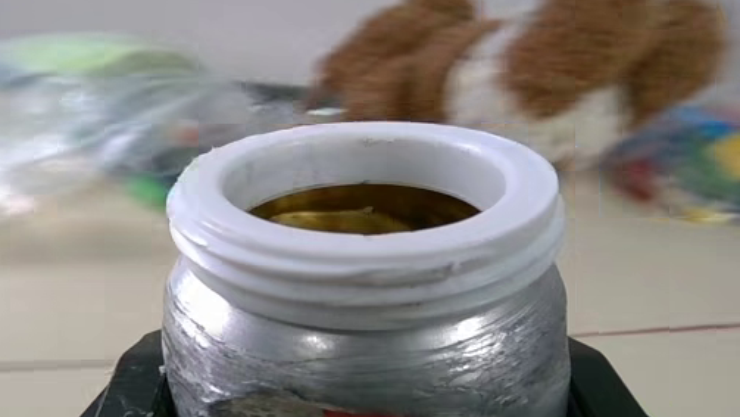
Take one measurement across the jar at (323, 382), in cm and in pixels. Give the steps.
Actual size ≈ 4.6 cm
Opposite edges: (168, 382), (568, 382)
Apparent size = 568 - 168 = 400 px
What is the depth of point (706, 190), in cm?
37.9
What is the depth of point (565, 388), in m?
0.066
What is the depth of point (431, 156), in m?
0.072
